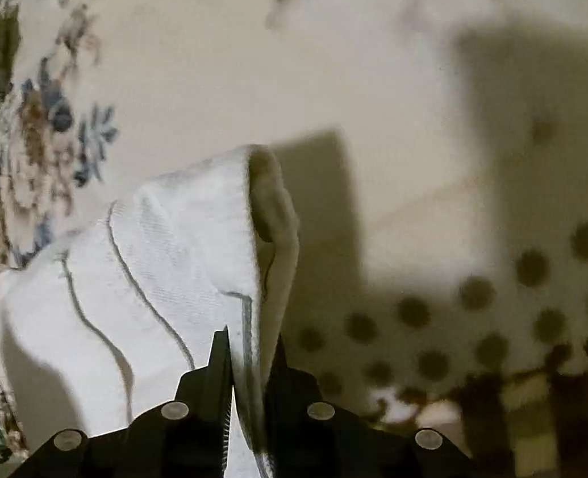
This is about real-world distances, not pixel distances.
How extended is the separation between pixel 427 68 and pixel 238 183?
7.8cm

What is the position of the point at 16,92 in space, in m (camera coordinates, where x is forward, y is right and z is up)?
(0.337, -0.371, 0.209)

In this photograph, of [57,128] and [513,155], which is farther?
[57,128]

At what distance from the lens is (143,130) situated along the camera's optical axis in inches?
7.27

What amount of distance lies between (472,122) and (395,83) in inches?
1.21

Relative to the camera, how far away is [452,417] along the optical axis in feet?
0.367

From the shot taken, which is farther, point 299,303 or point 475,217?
point 299,303

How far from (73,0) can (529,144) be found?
38.8cm

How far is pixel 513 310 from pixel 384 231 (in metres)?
0.055

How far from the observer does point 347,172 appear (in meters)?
0.128

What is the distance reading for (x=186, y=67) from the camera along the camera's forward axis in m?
0.163

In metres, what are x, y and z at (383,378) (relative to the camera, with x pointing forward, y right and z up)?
(0.126, 0.036, -0.054)

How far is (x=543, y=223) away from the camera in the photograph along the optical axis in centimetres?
9.4

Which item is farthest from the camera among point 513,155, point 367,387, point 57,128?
point 57,128

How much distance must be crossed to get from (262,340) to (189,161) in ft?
0.353

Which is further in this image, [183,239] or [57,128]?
[57,128]

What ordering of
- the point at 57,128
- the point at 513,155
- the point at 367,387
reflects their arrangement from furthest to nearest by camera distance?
1. the point at 57,128
2. the point at 367,387
3. the point at 513,155

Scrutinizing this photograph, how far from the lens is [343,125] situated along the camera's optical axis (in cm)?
12.6

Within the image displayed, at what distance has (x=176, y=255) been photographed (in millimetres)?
127

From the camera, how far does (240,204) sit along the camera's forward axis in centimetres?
10.2

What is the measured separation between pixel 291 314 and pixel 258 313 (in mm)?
46

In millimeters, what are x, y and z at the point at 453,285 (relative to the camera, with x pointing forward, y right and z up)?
(111, 55, -15)

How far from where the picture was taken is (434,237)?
0.113 m
